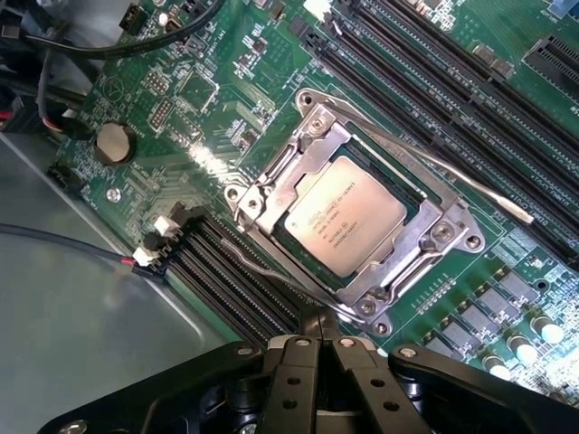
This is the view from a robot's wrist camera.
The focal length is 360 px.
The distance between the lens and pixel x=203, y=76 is 0.17 m.
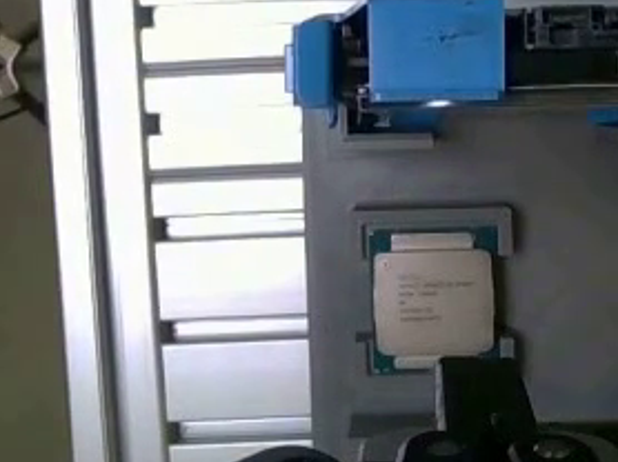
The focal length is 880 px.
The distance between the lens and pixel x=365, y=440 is 0.31 m.
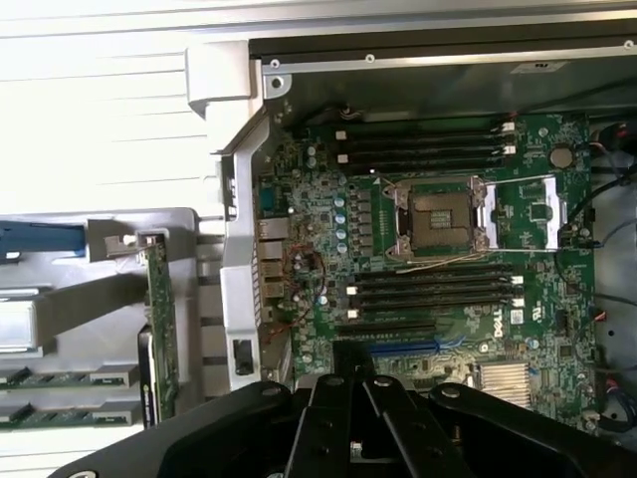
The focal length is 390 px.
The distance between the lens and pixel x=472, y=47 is 0.20 m.
